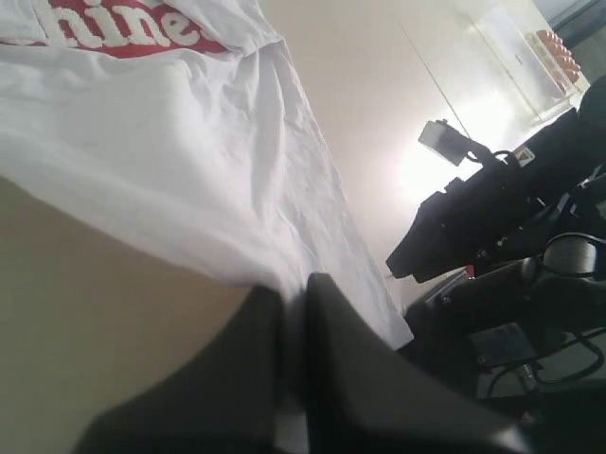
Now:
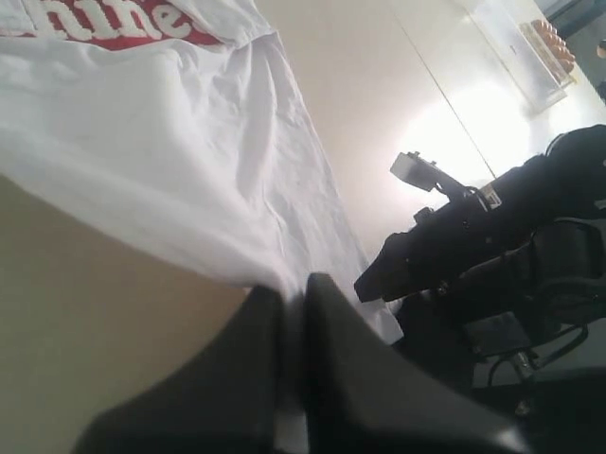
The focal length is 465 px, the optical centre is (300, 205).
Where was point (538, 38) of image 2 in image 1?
[543, 48]
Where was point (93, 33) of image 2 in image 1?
[103, 41]
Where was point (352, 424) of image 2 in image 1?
on the gripper
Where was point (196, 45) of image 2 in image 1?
[204, 54]
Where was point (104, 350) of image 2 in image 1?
[109, 355]
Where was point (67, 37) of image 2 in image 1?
[78, 45]
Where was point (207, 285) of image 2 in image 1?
[212, 291]
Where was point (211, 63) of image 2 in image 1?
[220, 72]
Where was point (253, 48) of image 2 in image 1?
[260, 56]
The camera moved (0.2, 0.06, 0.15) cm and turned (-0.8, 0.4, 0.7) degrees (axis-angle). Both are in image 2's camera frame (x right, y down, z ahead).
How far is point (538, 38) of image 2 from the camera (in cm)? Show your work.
Same point in image 1: (543, 48)
Lens distortion: small
Corrected for the turn = (543, 48) rotated by (0.8, -0.4, -0.7) degrees = (538, 38)
Disparity in x = 538 - 538 = 0 px, too small to triangulate
Depth: about 140.3 cm
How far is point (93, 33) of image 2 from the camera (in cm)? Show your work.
Same point in image 1: (103, 41)
Lens distortion: small
Corrected for the turn = (103, 41) rotated by (0.8, -0.4, -0.7) degrees = (96, 36)
Disparity in x = 96 - 93 = 3 px, too small to triangulate
Depth: about 40.5 cm
